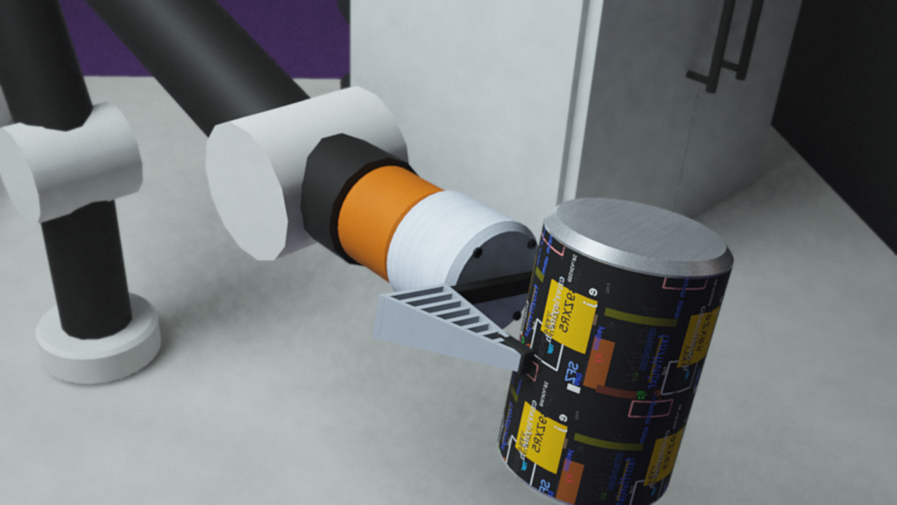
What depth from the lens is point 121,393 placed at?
81.8 centimetres

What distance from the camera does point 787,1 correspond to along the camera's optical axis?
1.09 m

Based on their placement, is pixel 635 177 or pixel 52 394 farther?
pixel 635 177

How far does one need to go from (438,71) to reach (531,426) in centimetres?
67.8

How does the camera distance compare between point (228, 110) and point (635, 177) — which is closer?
point (228, 110)

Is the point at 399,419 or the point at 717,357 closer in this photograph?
the point at 399,419

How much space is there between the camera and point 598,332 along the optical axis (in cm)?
34.2

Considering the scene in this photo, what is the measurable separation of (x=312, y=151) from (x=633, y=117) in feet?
1.71

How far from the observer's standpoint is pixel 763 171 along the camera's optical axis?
49.92 inches

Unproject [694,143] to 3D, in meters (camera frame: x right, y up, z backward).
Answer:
(0.279, 0.124, -1.065)

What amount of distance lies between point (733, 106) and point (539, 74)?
32.1 cm

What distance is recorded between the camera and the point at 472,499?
73.5 cm

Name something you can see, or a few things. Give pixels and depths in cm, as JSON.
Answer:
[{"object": "can", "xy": [612, 351], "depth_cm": 34.2}]

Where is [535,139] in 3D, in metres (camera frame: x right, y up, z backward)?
(0.086, 0.111, -0.927)

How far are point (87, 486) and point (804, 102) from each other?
44.77 inches

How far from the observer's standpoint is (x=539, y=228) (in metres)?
0.96

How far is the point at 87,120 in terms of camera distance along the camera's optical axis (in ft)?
2.45

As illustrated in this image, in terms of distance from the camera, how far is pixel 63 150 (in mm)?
725
